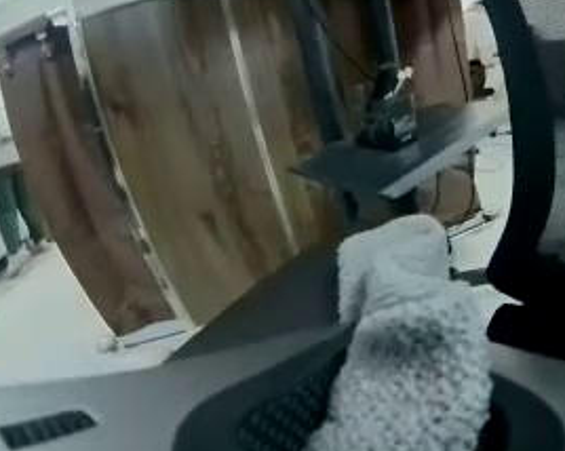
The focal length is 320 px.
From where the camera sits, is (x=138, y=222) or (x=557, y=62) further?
(x=138, y=222)

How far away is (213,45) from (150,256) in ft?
1.866

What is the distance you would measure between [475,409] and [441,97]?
0.898 m

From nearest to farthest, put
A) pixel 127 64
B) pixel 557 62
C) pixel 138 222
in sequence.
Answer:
pixel 557 62 < pixel 127 64 < pixel 138 222

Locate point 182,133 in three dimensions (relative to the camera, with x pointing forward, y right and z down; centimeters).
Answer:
(77.4, -25.0, -21.5)

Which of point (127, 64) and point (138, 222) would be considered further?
point (138, 222)

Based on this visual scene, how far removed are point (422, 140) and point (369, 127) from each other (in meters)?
0.093

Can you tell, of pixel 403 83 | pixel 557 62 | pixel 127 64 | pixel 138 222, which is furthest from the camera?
pixel 138 222

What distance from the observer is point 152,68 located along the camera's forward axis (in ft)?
2.316

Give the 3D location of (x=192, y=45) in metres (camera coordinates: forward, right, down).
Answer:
(0.691, -0.230, -0.408)

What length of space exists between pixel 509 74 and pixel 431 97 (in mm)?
605

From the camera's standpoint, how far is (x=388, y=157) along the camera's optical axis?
45.7cm

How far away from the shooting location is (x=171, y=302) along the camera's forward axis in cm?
95.5

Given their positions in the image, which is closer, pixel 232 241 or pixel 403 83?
pixel 403 83

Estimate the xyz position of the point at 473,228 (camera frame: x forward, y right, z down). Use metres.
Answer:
(1.071, 0.717, 0.032)

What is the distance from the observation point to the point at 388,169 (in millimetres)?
424

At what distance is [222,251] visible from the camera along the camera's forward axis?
2.966 ft

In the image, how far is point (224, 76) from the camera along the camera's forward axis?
0.727m

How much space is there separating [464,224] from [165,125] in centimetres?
105.6

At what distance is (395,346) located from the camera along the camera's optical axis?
8.6cm

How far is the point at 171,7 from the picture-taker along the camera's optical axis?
0.650m

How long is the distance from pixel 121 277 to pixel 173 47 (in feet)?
2.193

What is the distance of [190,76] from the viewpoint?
72.1cm
